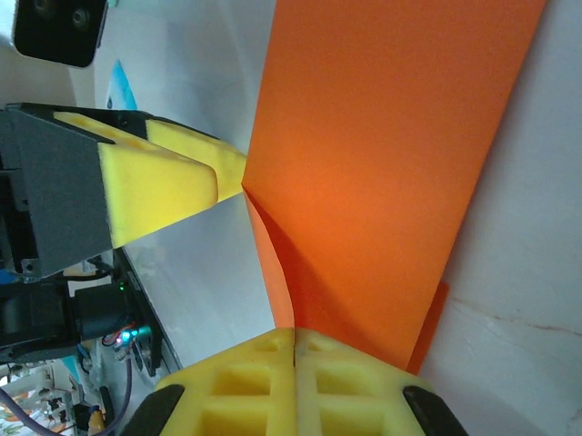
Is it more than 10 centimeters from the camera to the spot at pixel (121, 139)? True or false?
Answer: True
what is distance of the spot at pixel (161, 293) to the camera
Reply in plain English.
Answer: The depth is 36 centimeters.
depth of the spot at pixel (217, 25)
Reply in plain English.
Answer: Around 21 centimeters.
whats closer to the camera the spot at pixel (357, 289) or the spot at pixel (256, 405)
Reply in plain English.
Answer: Going with the spot at pixel (256, 405).
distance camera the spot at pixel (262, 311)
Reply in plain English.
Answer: 20 centimeters from the camera.
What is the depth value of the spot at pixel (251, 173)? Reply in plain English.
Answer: Roughly 17 centimeters.
